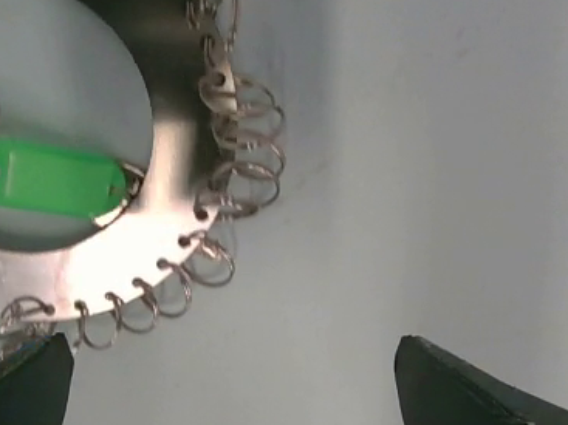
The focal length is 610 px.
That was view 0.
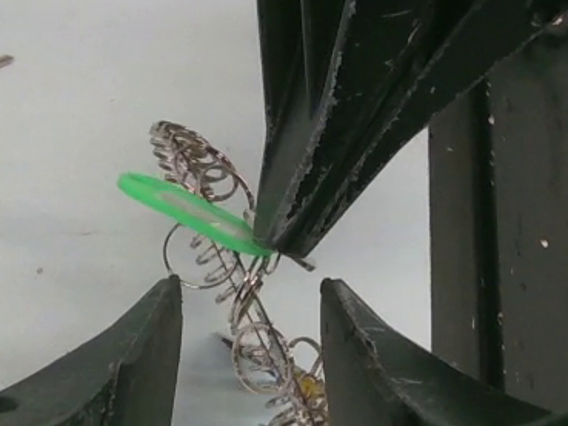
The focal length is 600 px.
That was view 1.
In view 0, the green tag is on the left.
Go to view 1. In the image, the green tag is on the left.
